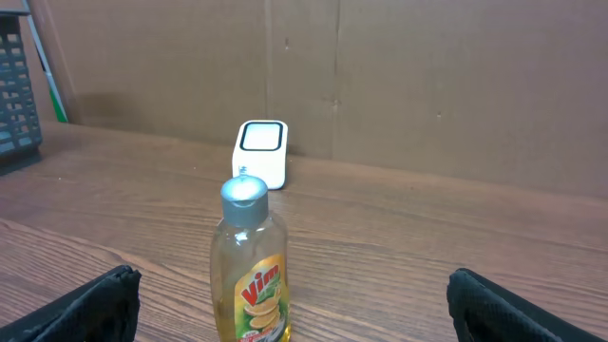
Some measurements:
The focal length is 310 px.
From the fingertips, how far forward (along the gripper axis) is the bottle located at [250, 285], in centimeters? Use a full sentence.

In the gripper's forward direction, the gap from the tips to the bottle located at [250, 285] measures 9.3 cm.

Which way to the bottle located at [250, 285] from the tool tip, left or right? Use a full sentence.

Horizontally, the bottle located at [250, 285] is offset from the gripper to the left.

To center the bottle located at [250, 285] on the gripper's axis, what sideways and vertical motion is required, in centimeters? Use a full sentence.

The in-plane displacement from the gripper axis to the bottle located at [250, 285] amounts to 3.7 cm left and 9.5 cm down.

